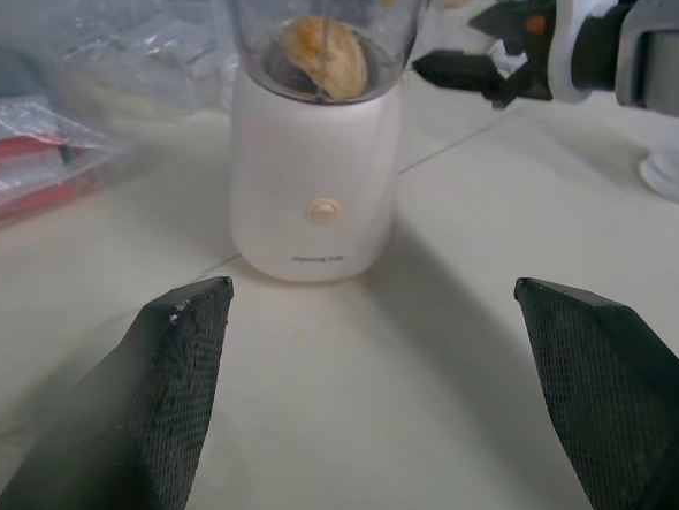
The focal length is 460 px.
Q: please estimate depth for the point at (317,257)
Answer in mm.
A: About 351 mm.
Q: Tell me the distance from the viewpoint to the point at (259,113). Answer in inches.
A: I'd say 11.1 in.
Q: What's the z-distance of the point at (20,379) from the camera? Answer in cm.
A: I'd say 29.8 cm.
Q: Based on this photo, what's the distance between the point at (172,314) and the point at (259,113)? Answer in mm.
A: 233 mm
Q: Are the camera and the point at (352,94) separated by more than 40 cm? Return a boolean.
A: False
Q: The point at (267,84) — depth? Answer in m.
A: 0.277 m from the camera.
